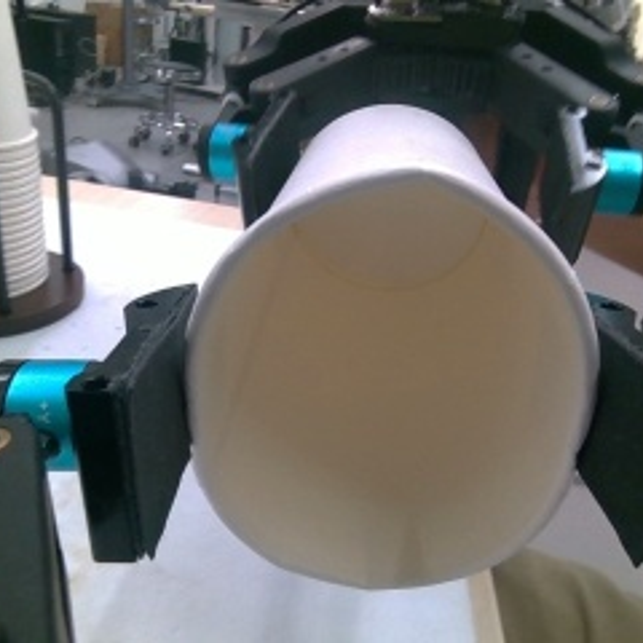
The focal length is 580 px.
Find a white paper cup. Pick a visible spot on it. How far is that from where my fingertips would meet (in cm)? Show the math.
Where the fingertips would meet: at (368, 360), depth ≈ 11.4 cm
White paper cup: at (392, 365), depth ≈ 13.9 cm
Forward = object depth - fingertip depth = 13.9 - 11.4 = 2.5 cm
Right of the fingertips ≈ 0.8 cm
Down from the fingertips ≈ 0.3 cm
Straight-line distance = √(forward² + right² + down²) = √(2.5² + 0.8² + 0.3²) = 2.6 cm
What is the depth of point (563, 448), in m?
0.091
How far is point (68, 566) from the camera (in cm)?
20.8
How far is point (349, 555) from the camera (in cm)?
10.3
